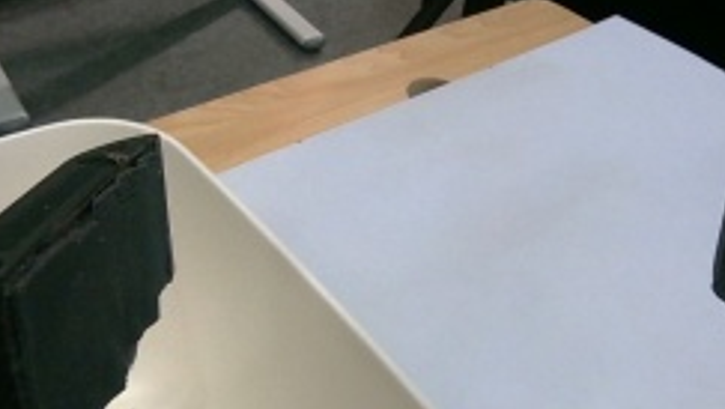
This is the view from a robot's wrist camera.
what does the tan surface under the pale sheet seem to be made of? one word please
wood
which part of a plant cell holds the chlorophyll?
the chloroplasts
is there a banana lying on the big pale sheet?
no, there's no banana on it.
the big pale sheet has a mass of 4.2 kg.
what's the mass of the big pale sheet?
4.2 kg
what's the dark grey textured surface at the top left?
it looks like a carpeted floor.
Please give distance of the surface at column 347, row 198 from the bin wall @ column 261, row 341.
8.1 inches.
